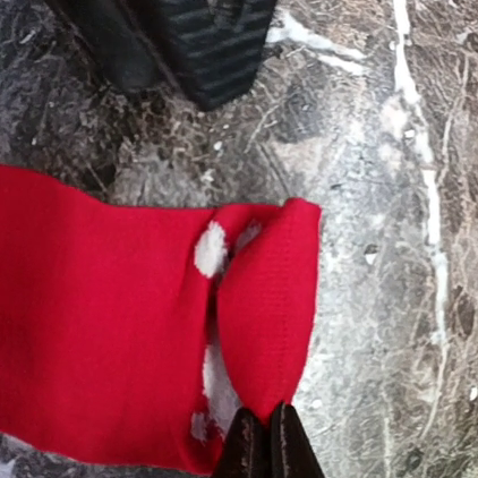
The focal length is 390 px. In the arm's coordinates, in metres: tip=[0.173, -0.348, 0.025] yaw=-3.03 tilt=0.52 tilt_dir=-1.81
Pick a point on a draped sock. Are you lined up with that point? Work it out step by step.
Draped sock: pixel (59, 307)
Where the gripper would land: (256, 397)
Error right in the image ≈ -0.053 m
Error up in the image ≈ 0.029 m
Image right, in the arm's axes = (cos(yaw), sin(yaw)) = (cos(-3.03), sin(-3.03)) = (-0.994, -0.111)
Image up, in the arm's axes = (-sin(yaw), cos(yaw)) = (0.111, -0.994)
Move = error right · image right + error up · image up = -0.053 · (-0.994, -0.111) + 0.029 · (0.111, -0.994) = (0.056, -0.023) m
New position = tip + move = (0.173, -0.348) + (0.056, -0.023) = (0.229, -0.371) m
Distance to move = √(0.056² + (-0.023)²) = 0.061 m
Lined up (within 0.02 m)? 0.061 ≥ 0.02, so no
